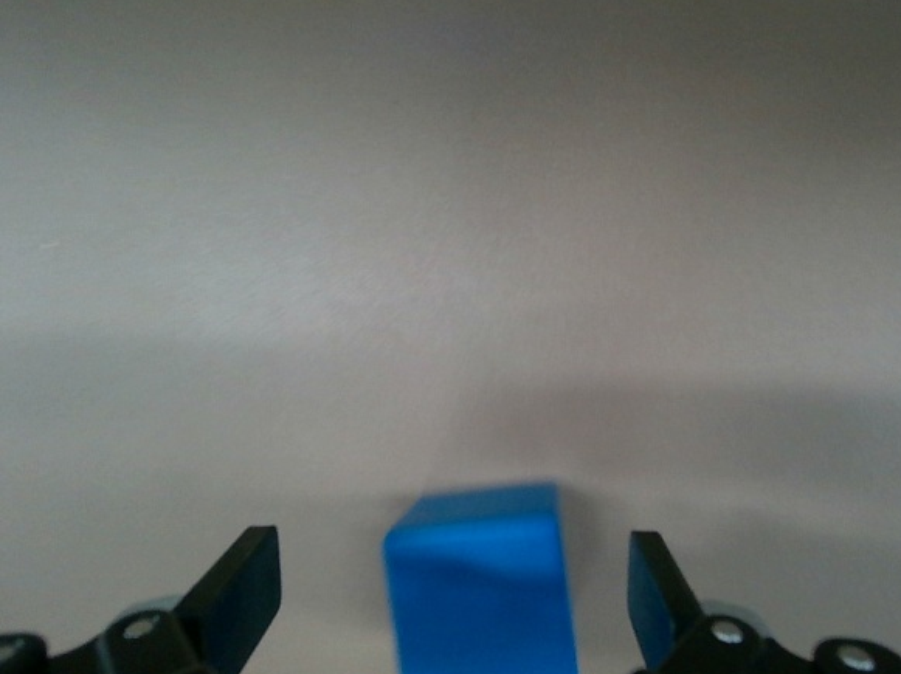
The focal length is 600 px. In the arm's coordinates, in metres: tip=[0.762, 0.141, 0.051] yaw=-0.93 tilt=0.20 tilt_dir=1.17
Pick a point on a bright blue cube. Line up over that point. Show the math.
Bright blue cube: pixel (483, 589)
Where the gripper would land: (465, 536)
Offset right in the image ~ 0.004 m
Offset up in the image ~ -0.014 m
Image right, in the arm's axes = (cos(yaw), sin(yaw)) = (cos(-0.93), sin(-0.93)) = (0.598, -0.802)
Image up, in the arm's axes = (-sin(yaw), cos(yaw)) = (0.802, 0.598)
Move = offset right * image right + offset up * image up = 0.004 * (0.598, -0.802) + (-0.014) * (0.802, 0.598) = (-0.009, -0.012) m
Target = tip + move = (0.762, 0.141) + (-0.009, -0.012) = (0.753, 0.129) m
Length of the move = sqrt((-0.009)**2 + (-0.012)**2) = 0.015 m
Lined up before moving (within 0.02 m)? 0.015 < 0.02, so yes
